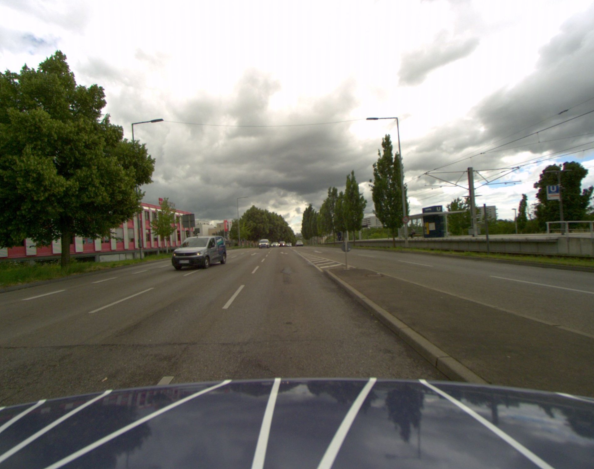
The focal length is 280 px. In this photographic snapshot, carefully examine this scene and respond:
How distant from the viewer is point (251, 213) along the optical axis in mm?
75601

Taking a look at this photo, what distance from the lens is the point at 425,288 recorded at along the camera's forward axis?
864 cm

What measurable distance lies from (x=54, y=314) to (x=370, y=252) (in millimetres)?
22647

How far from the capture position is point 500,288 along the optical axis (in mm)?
8409

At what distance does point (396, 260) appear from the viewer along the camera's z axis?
55.3ft

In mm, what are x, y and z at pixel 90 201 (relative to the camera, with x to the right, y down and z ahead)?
(-10277, -1606, 13377)

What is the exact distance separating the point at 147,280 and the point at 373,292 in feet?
30.4

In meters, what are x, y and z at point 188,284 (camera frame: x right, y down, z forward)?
(-4.04, 1.88, 10.20)

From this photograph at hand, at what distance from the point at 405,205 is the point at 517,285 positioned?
16090 millimetres

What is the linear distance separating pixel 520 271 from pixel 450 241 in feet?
53.5

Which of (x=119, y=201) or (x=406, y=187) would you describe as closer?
(x=119, y=201)

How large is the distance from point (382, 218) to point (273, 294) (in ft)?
67.1

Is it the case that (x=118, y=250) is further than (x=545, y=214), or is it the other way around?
(x=545, y=214)

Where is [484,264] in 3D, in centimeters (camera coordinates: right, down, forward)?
(877, 142, 1389)

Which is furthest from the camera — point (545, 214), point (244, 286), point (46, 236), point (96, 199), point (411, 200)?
point (545, 214)

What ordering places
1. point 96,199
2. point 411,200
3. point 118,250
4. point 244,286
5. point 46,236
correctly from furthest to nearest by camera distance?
point 118,250, point 411,200, point 46,236, point 96,199, point 244,286

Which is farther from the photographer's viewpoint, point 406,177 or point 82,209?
point 406,177

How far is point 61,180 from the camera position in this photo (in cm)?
1156

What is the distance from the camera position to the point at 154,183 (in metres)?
18.1

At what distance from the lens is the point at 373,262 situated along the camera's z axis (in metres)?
16.4

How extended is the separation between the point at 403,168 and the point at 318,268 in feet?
57.6

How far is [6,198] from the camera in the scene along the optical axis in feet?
38.8

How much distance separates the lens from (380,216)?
87.8 ft
